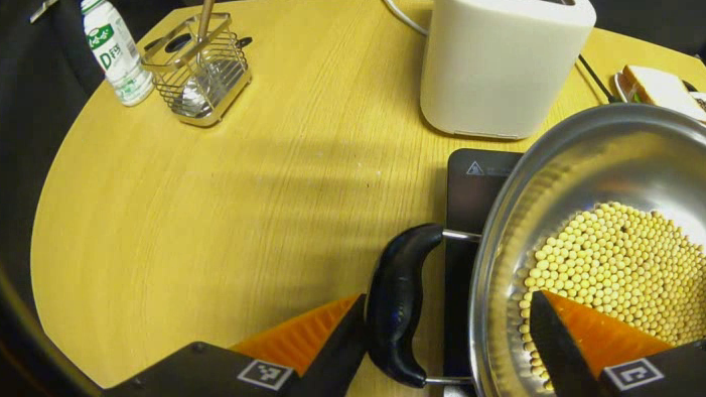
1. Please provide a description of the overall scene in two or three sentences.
A rounded yellowish table holds a pan containing many small, round, yellow items, which rests on a flat black appliance. A white appliance stands behind it, and a small wire basket and a white and green container are placed near the far left edge. Two gripper fingers with orange parts extend into view from the bottom of the image.
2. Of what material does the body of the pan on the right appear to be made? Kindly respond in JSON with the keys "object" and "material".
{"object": "pan body", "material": "metal"}
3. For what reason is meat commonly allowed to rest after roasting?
Resting allows the juices to redistribute, so that less liquid is lost when the meat is carved.
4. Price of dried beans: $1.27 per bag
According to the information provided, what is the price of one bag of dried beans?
One bag of dried beans costs $1.27.
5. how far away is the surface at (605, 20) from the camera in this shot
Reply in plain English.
The surface at (605, 20) is at a depth of 38.7 cm.
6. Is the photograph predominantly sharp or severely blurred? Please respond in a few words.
Predominantly sharp.
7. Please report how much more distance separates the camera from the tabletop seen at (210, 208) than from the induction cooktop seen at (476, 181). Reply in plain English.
In this image, the tabletop seen at (210, 208) is behind the induction cooktop seen at (476, 181) by roughly 5.3 cm.
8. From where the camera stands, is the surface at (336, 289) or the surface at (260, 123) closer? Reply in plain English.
In the depth comparison of the surface at (336, 289) and the surface at (260, 123), the closer one is the surface at (336, 289).
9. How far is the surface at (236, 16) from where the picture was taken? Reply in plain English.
The surface at (236, 16) sits 40.5 cm from the camera.
